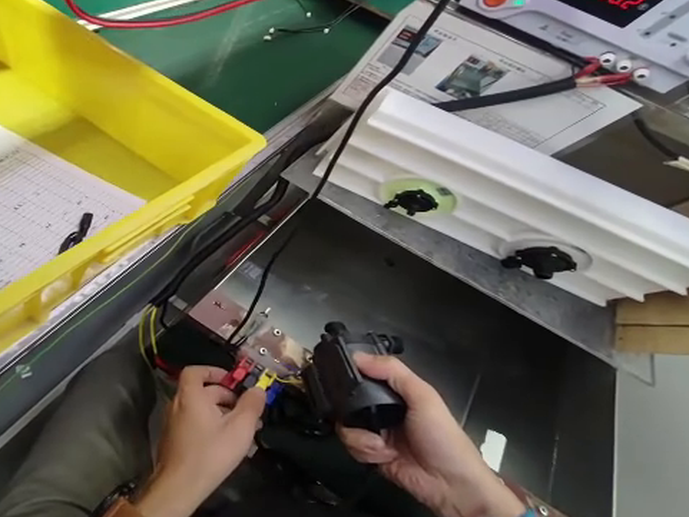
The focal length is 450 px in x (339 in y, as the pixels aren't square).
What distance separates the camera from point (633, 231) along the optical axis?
669mm

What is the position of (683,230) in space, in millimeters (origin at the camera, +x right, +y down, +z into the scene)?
(395, -60, 691)

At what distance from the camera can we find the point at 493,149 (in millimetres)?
617

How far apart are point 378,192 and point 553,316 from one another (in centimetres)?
32.6

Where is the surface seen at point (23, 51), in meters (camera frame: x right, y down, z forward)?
(-0.410, -0.352, 0.447)

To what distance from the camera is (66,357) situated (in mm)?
1027

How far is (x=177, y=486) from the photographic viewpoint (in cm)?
36.1

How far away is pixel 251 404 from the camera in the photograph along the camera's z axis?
17.01 inches

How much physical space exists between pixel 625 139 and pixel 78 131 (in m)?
0.86

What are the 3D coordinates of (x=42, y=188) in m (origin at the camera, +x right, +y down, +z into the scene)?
(-0.348, -0.100, 0.449)

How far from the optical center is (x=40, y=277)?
10.57 inches

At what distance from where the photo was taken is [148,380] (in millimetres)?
684

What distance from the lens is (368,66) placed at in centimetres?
60.7

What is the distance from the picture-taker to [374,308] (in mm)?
1005
